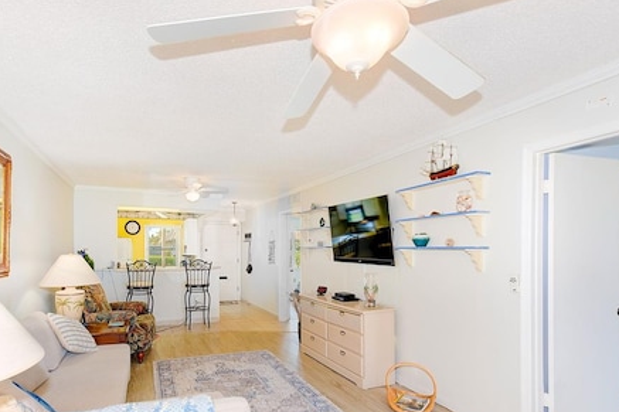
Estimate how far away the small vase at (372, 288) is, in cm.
388.7
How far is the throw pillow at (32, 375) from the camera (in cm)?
231.8
